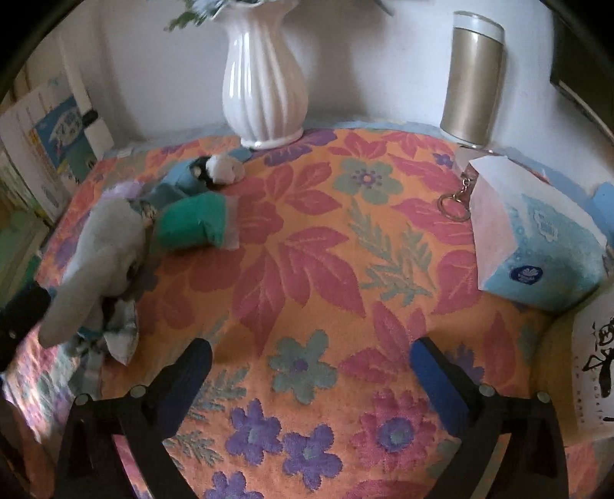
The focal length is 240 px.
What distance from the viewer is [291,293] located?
0.438 feet

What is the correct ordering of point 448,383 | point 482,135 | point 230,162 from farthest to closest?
point 482,135
point 230,162
point 448,383

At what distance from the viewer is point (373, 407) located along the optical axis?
0.316ft

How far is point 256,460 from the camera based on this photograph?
84 millimetres

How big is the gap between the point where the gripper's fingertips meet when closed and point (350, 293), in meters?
0.03

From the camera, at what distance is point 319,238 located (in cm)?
15.4

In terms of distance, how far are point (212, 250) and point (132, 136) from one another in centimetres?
43.2

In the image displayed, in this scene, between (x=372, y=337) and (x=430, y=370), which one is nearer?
(x=430, y=370)

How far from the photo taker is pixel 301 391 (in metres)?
0.10

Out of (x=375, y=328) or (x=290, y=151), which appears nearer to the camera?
(x=375, y=328)

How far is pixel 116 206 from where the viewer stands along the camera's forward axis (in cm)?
11.2

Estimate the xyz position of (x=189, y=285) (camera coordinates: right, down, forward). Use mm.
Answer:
(-79, 8, 142)

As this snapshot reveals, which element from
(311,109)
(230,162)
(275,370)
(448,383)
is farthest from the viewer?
(311,109)

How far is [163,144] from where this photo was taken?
0.922ft

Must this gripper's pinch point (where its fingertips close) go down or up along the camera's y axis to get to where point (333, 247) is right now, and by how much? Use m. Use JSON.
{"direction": "up", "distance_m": 0.052}

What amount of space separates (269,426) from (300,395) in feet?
0.07

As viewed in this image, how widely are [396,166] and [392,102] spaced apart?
0.530 feet

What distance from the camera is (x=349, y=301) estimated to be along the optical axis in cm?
12.8

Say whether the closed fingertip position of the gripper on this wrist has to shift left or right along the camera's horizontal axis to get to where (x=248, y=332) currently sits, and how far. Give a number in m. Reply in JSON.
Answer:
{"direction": "left", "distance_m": 0.034}

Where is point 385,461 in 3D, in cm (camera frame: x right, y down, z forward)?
(3.5, 8.8, 8.0)

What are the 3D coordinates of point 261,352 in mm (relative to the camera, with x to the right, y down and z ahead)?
(-25, 41, 116)

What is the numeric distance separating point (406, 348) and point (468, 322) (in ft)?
0.14

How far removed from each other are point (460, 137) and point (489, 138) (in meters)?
0.09

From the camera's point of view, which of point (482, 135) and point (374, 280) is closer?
point (374, 280)

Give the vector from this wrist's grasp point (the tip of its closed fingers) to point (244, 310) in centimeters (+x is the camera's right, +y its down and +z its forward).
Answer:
(-3.8, -1.5, 0.0)

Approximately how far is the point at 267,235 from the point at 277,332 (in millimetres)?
69

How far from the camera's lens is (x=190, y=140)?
273 mm
